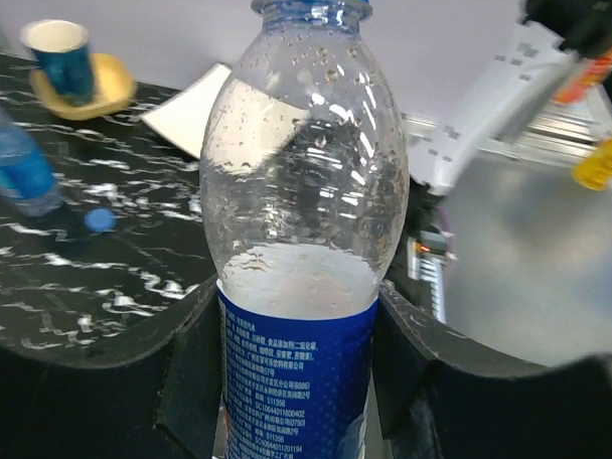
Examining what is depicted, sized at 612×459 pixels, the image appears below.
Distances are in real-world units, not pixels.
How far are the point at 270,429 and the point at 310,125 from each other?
0.268ft

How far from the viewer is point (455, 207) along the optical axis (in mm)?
672

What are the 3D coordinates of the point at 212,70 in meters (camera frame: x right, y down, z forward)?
(-0.177, -0.301, 0.746)

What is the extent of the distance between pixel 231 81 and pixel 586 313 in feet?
2.24

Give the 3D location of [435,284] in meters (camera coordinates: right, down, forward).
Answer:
(0.191, 0.081, 0.578)

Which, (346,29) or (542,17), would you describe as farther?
(542,17)

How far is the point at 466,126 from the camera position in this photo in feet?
1.43

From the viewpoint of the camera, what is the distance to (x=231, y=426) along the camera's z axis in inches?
4.65

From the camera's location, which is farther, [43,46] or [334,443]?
[43,46]

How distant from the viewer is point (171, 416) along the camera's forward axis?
0.07 meters

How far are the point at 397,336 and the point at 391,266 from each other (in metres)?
0.49

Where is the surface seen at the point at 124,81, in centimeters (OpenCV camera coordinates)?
(-31.9, -26.1, 68.7)

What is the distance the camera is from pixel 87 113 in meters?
0.65

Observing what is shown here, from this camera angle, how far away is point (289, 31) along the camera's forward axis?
0.320 feet

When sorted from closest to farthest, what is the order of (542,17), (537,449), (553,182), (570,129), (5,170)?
(537,449) → (542,17) → (5,170) → (553,182) → (570,129)

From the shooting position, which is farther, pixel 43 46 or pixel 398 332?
pixel 43 46

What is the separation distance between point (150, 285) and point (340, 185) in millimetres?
477

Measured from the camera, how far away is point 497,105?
1.359 ft

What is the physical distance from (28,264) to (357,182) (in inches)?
21.83

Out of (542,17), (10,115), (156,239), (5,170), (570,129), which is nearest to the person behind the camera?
(542,17)

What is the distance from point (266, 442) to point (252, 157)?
3.07 inches

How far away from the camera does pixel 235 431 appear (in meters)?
0.12

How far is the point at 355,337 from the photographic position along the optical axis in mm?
108
